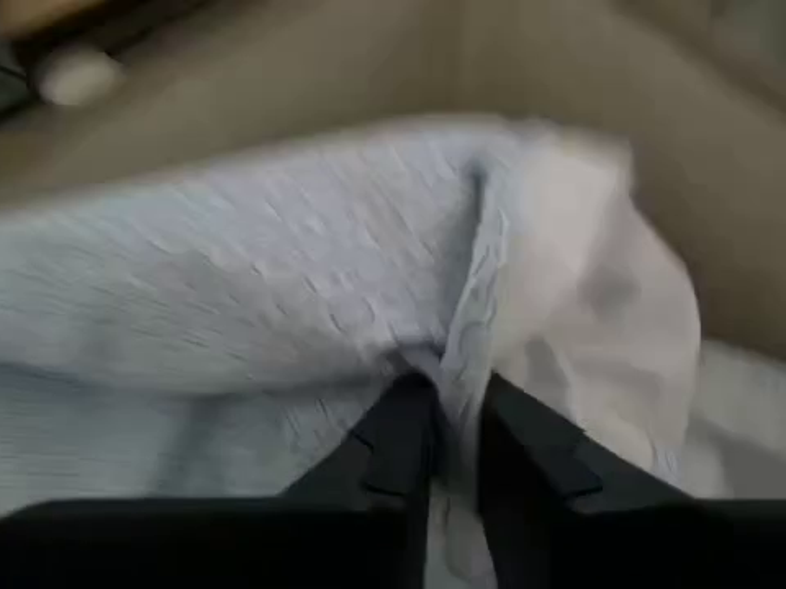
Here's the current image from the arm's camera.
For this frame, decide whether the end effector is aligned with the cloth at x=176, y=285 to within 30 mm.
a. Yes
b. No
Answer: b.
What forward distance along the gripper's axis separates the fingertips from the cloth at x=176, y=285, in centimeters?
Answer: 1.1 cm.
